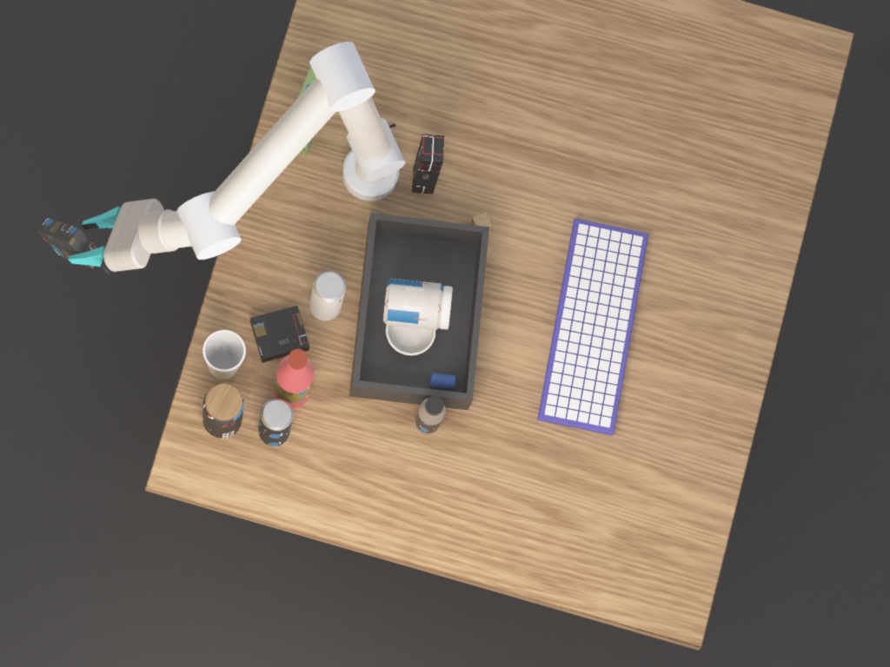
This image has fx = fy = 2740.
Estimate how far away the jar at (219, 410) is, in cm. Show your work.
Actual size ≈ 6.3 cm
Edge pixels: (203, 409), (242, 412)
Apparent size = sqrt((242 - 203)^2 + (412 - 409)^2) = 39 px
Depth = focal length * actual size / apparent size = 2740 * 6.3 / 39 = 442.6 cm
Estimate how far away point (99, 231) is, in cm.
523.1
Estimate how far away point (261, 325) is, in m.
4.55
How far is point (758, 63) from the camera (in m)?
4.78
